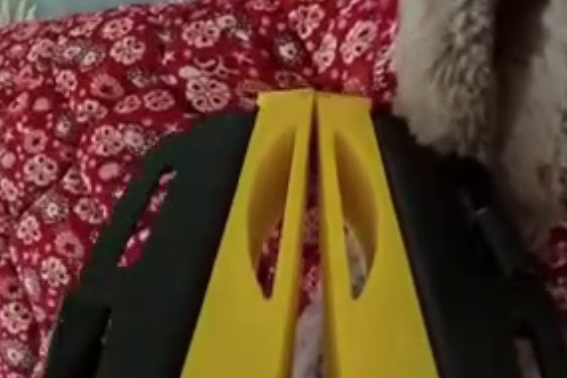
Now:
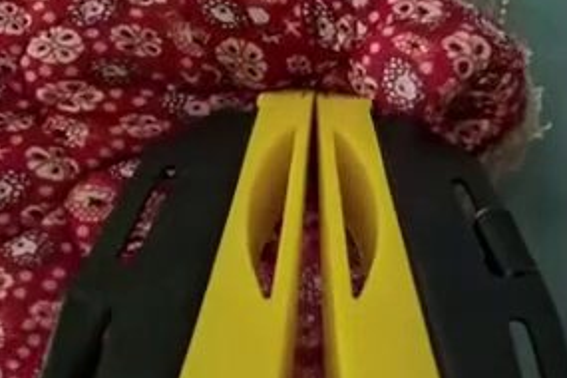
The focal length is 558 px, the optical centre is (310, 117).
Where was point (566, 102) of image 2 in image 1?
out of view
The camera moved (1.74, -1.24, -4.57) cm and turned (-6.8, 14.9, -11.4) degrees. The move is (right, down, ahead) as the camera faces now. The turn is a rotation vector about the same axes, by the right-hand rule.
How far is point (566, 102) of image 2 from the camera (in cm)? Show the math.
Match in image 1: out of view, so can't triangulate
Depth ~ 21.4 cm
